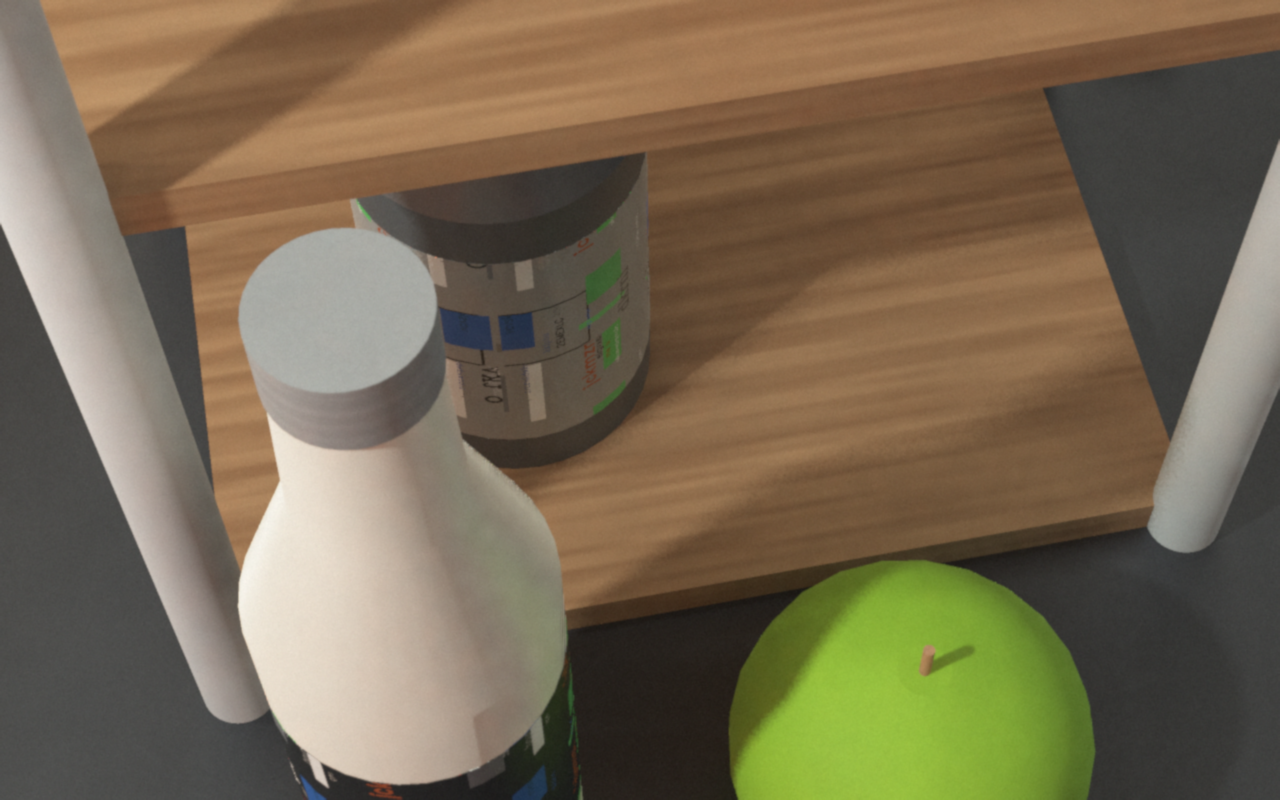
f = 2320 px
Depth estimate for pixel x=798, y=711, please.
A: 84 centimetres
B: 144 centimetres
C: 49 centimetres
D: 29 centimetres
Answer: C
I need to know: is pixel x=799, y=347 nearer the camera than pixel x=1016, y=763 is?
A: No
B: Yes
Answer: A
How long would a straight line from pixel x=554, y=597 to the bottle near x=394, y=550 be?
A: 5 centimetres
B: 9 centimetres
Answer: A
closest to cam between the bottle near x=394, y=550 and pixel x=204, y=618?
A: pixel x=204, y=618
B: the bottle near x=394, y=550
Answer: B
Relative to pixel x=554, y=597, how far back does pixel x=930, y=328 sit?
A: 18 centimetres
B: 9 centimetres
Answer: A
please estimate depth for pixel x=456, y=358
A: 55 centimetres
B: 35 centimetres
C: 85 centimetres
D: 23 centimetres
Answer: A
